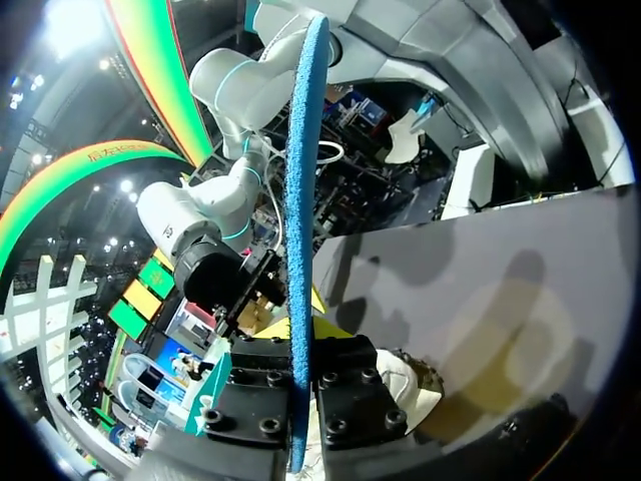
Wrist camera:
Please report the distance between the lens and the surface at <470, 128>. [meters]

0.673 meters

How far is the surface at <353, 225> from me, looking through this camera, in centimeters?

258.0 centimeters

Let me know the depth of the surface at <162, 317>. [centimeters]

529.0 centimeters

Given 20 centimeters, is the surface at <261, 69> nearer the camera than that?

no

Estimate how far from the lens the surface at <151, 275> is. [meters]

5.376 meters

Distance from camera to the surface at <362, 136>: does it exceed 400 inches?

no

